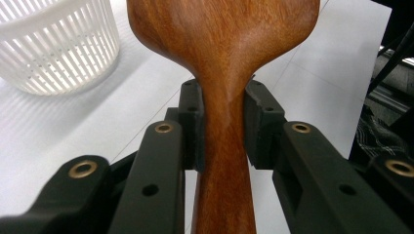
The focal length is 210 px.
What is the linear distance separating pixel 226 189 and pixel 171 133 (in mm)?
32

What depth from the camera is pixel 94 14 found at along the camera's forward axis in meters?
0.194

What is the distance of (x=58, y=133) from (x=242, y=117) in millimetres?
198

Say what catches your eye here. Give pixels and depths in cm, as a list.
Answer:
- hairbrush (226, 122): 9.2 cm

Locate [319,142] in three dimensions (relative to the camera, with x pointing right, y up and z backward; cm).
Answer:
(3.8, -0.9, -7.1)

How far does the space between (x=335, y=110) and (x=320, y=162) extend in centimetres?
23.8

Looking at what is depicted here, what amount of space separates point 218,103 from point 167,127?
0.081 feet

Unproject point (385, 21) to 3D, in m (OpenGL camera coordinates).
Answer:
(0.319, 0.170, -0.376)

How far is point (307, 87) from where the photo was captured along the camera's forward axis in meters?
0.276

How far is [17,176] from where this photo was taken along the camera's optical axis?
185 mm

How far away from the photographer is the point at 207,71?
0.091 meters

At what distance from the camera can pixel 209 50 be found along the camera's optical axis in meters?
0.088

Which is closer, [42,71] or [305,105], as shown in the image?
[42,71]

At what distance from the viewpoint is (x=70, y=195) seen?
0.052 m

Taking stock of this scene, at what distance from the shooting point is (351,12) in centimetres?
37.6

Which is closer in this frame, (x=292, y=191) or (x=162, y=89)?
(x=292, y=191)

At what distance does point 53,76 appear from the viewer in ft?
0.646

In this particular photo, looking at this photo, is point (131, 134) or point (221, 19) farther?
point (131, 134)
